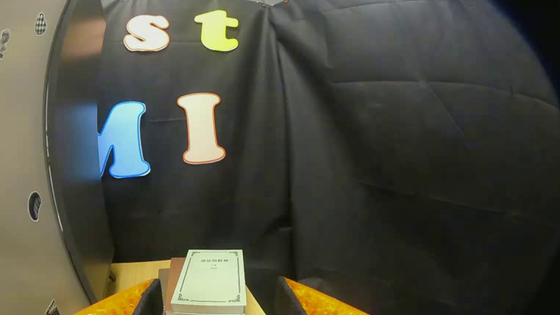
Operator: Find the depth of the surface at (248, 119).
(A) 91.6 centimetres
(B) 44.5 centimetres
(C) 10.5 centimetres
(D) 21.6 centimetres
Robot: A
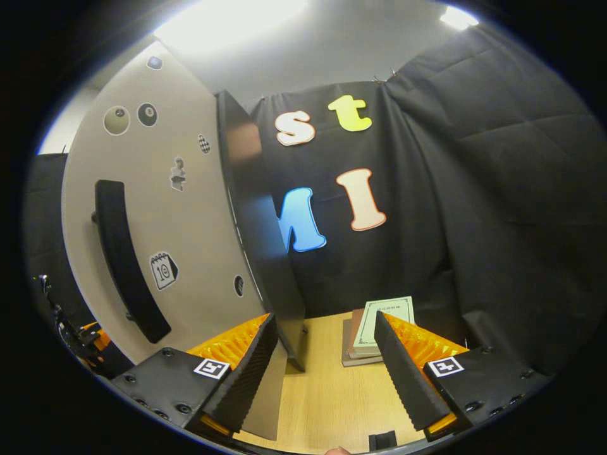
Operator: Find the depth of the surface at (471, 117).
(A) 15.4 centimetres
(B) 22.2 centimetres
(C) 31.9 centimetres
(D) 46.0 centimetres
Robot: D
